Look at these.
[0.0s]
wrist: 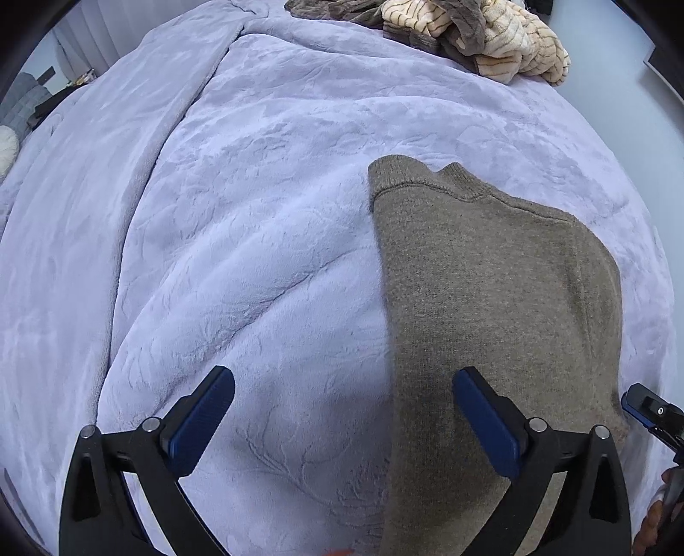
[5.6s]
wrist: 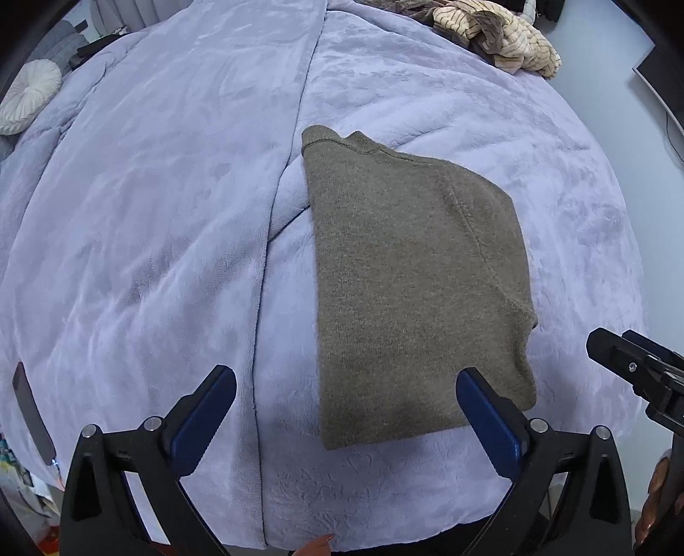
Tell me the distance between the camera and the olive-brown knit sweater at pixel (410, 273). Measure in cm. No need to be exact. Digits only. 21
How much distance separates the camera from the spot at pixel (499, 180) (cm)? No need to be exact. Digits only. 30
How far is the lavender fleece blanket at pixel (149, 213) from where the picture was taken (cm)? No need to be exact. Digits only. 23
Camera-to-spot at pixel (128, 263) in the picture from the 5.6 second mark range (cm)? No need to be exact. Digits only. 22
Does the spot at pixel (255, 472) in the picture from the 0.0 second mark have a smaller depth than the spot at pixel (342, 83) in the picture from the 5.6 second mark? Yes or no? Yes
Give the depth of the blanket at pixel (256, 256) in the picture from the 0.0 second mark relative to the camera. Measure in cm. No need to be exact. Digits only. 16
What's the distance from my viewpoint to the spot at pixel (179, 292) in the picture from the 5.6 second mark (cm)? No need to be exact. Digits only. 22
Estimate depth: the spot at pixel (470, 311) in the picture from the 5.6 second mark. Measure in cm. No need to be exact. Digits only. 21
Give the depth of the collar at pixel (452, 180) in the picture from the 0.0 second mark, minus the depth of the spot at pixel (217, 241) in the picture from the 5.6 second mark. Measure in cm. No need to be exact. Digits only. -7
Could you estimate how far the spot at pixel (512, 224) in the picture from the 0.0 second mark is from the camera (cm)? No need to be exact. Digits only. 15
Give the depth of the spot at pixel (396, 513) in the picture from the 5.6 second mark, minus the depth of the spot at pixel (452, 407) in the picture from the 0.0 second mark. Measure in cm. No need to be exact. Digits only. 7
